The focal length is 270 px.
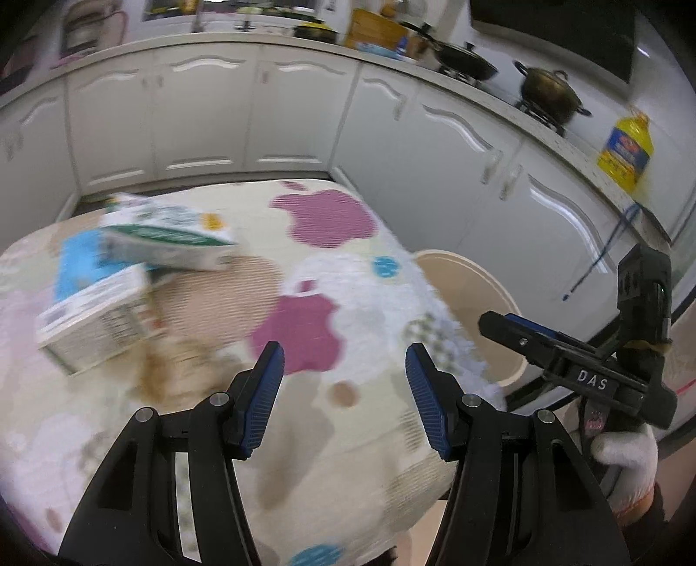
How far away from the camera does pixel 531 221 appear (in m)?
0.517

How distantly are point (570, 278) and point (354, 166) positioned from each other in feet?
3.356

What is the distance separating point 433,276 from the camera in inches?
19.23

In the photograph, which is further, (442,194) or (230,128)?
(230,128)

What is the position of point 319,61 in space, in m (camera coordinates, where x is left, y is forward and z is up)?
(0.114, 0.878, 0.992)

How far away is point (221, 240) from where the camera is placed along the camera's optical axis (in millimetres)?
204

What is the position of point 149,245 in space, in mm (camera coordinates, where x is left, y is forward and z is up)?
(148, 162, 30)

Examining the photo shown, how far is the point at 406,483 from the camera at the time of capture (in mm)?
151

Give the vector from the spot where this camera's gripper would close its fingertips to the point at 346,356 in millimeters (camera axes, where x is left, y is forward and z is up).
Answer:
(-2, 80, -23)

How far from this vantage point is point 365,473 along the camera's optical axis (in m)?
0.151

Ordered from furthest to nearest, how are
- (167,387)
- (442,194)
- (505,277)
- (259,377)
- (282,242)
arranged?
(442,194)
(505,277)
(282,242)
(167,387)
(259,377)

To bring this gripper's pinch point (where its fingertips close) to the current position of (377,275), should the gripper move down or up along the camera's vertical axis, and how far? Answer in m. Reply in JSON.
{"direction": "up", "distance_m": 0.045}

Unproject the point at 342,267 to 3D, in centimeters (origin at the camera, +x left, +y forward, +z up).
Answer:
(0.2, 27.5, 1.9)

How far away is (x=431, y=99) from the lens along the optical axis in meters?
0.690

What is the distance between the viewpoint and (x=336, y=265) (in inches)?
10.83

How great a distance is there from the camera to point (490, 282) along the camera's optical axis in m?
0.469

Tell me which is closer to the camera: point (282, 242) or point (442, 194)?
point (282, 242)

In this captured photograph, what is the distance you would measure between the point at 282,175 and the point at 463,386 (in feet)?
4.449

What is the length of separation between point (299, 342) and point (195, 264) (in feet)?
0.366

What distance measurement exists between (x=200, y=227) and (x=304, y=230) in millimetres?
128

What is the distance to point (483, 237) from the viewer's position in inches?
25.77

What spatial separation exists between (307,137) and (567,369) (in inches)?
54.39

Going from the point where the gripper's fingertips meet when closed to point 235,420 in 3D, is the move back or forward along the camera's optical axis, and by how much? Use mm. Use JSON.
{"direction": "back", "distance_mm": 62}

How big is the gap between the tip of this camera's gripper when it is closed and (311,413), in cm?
7.3

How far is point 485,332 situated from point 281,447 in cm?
16.0

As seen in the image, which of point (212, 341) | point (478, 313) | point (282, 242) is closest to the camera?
point (212, 341)
